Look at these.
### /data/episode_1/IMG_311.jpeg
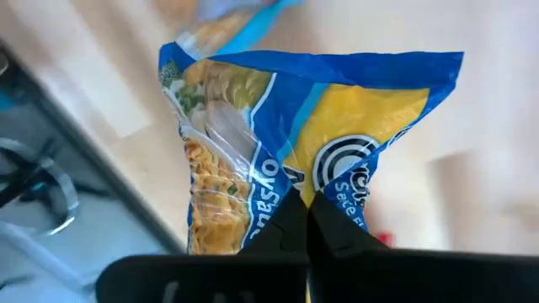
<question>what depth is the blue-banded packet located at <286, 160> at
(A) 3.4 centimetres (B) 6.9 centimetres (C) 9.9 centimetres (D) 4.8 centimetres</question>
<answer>C</answer>
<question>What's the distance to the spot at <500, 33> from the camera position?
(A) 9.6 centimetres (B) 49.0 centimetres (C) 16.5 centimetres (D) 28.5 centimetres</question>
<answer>C</answer>
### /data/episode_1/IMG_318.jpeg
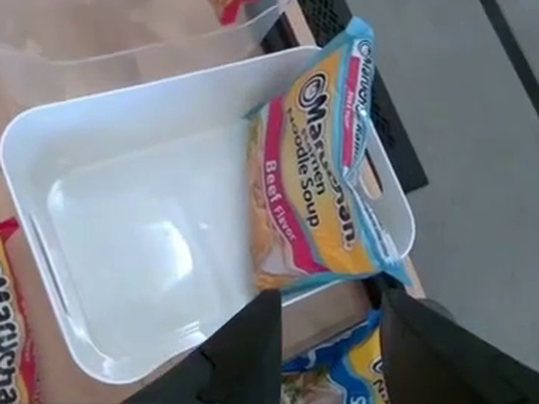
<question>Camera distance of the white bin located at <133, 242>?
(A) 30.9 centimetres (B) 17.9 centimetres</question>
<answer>A</answer>
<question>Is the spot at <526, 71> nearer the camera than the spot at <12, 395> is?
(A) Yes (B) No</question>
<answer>B</answer>
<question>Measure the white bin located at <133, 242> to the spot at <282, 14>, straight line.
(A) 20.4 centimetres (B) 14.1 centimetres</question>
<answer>A</answer>
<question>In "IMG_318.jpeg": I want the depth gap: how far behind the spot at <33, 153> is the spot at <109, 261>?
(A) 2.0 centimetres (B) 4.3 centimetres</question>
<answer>B</answer>
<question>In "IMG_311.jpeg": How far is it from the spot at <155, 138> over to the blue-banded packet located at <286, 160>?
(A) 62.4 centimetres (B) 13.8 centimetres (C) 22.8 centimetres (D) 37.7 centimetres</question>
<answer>B</answer>
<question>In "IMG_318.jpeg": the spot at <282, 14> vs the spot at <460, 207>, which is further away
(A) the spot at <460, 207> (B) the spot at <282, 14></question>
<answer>A</answer>
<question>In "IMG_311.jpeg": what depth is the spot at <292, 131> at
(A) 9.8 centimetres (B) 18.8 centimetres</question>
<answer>A</answer>
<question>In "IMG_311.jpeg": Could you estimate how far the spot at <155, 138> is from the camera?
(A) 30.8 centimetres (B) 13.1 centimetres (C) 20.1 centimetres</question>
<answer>C</answer>
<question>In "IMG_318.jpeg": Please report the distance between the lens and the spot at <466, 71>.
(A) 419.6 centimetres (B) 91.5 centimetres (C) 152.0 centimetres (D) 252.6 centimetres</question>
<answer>C</answer>
